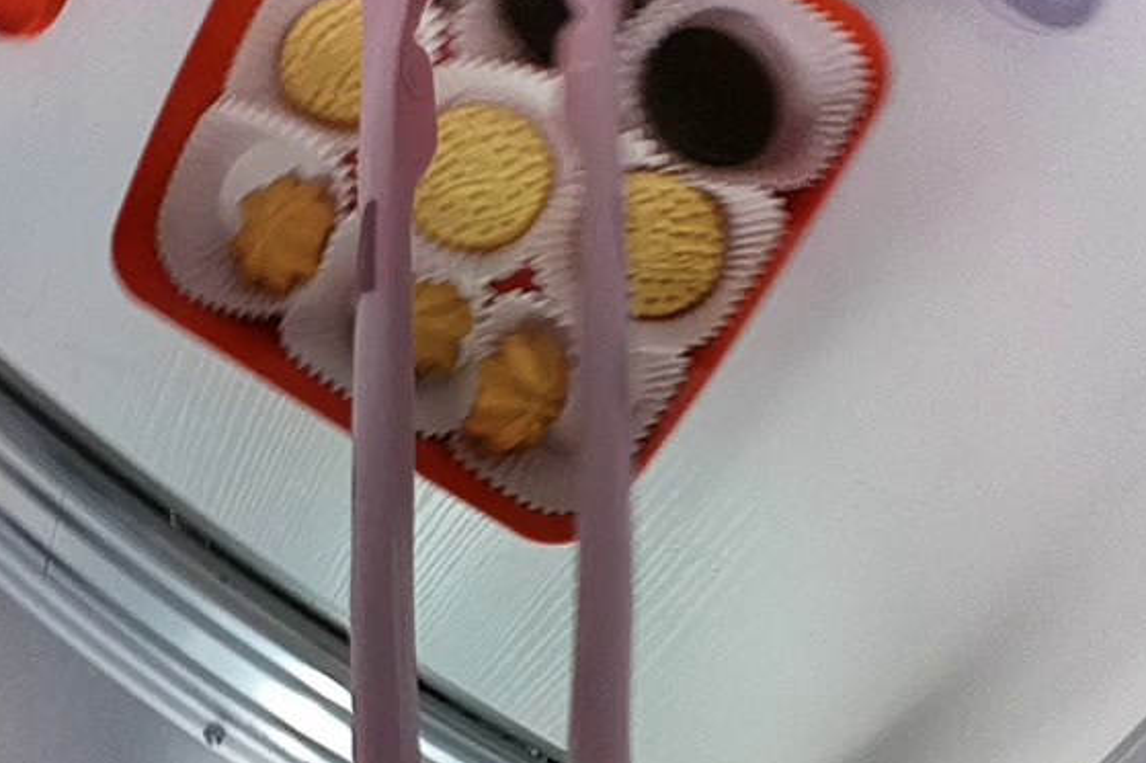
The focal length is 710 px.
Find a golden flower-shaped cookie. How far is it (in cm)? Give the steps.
Location: (525, 378)
Opposite edges: (506, 451), (535, 333)
Span in the image = sqrt((535 - 506)^2 + (451 - 333)^2) = 122 px
True span ≈ 3.9 cm
Distance from the camera = focal length * true span / span in the image = 710 * 3.9 / 122 = 22.7 cm
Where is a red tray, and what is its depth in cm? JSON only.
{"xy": [253, 343], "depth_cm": 22.0}
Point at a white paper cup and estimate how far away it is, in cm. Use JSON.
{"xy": [242, 144], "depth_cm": 21.0}
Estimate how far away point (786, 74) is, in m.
0.180
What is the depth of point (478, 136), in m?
0.204
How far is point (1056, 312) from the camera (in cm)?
20.5
